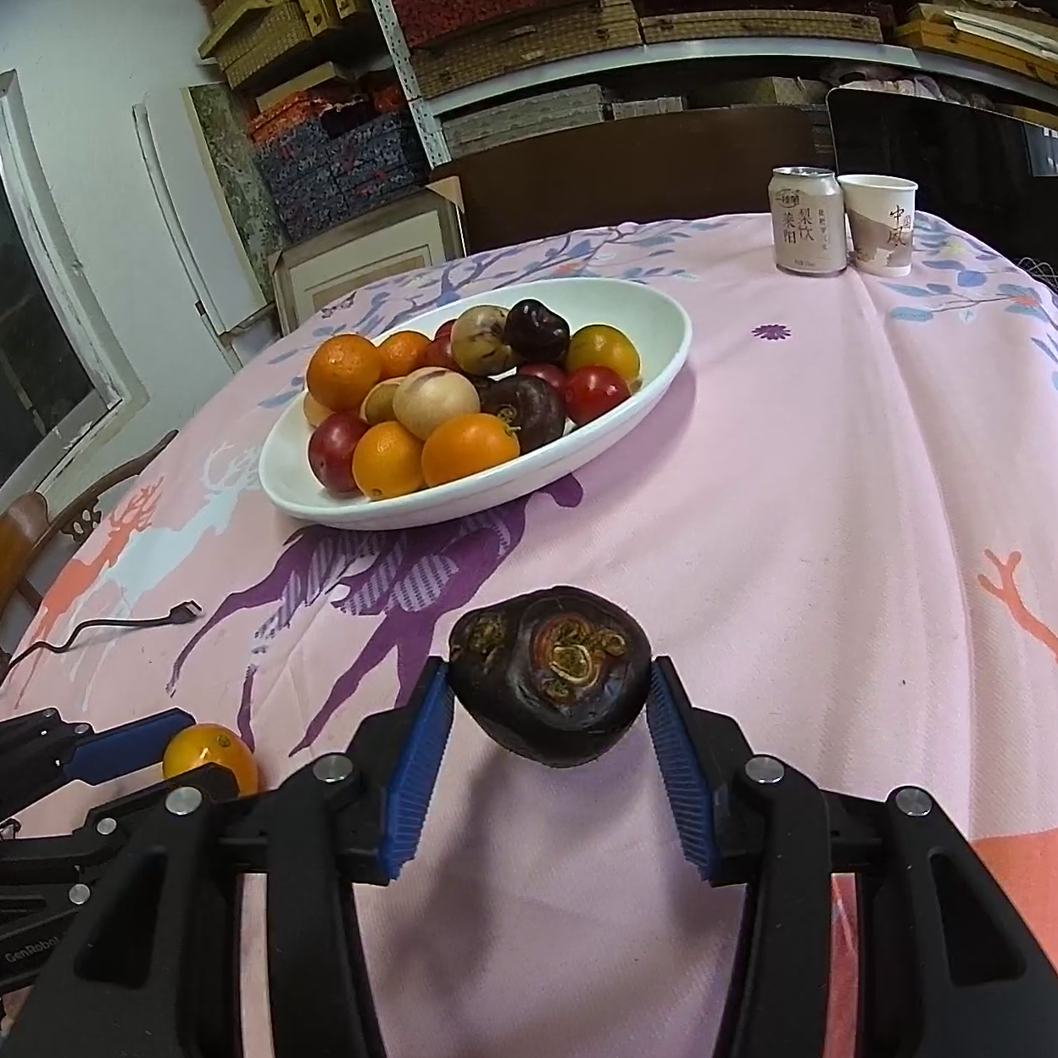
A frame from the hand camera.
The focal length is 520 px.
> Should a rope on the paper cup be pulled rightwards to centre it in the frame?
no
> Moving at the same steady speed straight from the camera, which could the gripper reach first, the paper cup or the dark purple fruit at pixel (549, 672)?
the dark purple fruit
> Is it false that the paper cup sits right of the photo's centre?
no
